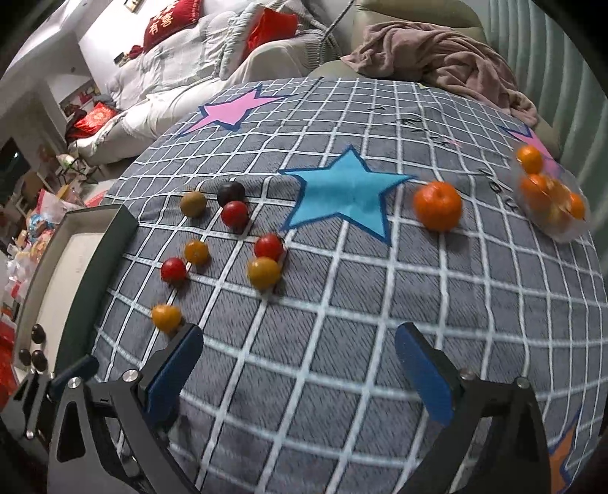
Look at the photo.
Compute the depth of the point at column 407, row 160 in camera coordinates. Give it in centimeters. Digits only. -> 20.8
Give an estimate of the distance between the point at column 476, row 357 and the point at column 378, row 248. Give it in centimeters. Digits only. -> 10.5
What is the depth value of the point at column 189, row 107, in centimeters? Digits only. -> 89.1
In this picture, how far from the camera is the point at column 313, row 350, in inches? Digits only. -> 5.2
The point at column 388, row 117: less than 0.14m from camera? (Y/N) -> N
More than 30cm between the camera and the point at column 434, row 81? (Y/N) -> Y
